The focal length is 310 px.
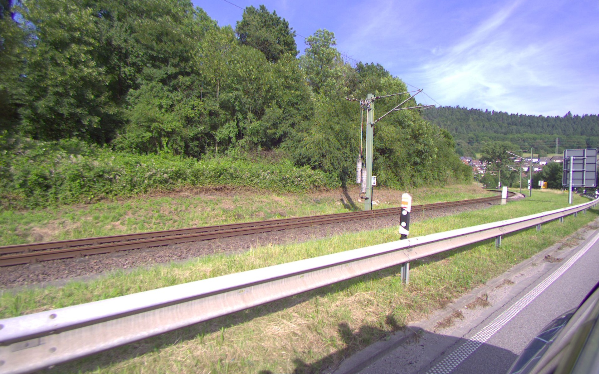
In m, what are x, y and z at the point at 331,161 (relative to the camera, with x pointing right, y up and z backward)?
(3.40, 1.99, -29.13)

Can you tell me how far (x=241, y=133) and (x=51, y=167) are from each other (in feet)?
81.4

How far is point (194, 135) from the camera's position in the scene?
32.3 m

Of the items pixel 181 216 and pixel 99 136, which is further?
pixel 99 136

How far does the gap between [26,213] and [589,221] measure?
73.7ft

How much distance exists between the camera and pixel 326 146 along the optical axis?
2893 centimetres

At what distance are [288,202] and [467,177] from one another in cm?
6503

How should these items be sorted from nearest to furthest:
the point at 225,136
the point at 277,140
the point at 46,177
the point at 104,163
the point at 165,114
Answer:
1. the point at 46,177
2. the point at 104,163
3. the point at 165,114
4. the point at 225,136
5. the point at 277,140

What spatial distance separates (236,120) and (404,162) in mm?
18927

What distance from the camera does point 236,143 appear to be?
102 feet

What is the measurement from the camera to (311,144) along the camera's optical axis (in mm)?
29576

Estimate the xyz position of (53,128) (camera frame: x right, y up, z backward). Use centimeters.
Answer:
(-2053, 452, -2628)

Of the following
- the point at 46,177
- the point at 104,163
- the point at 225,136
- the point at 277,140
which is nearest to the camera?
the point at 46,177

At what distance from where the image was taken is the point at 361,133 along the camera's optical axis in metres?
33.0

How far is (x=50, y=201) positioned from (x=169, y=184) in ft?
16.9

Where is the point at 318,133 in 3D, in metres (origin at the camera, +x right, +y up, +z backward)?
(2.27, 4.78, -30.76)

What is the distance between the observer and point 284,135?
110 feet

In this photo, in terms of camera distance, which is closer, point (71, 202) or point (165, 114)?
point (71, 202)

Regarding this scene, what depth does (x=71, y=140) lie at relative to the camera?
25.6 m

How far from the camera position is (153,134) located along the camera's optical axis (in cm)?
2811

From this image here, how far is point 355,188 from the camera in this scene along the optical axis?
29.9m

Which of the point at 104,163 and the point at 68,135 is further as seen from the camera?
the point at 68,135

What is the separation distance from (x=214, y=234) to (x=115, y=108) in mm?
25307
